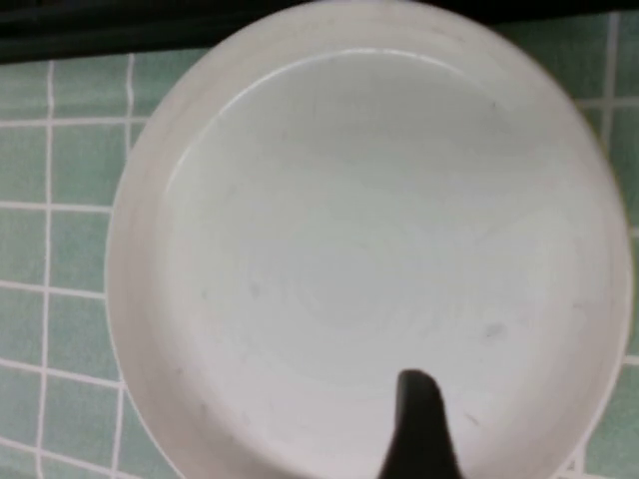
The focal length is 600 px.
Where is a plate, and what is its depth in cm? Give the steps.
Position in the image: (369, 239)
Edges: (108, 239), (628, 239)
Size in the image = 628 - 108 = 520 px
Physical size ≈ 21.1 cm
Depth = focal length × physical size / size in the image = 600 × 21.1 / 520 = 24.3 cm
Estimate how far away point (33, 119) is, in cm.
33.2
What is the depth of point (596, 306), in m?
0.211
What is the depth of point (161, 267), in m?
0.280
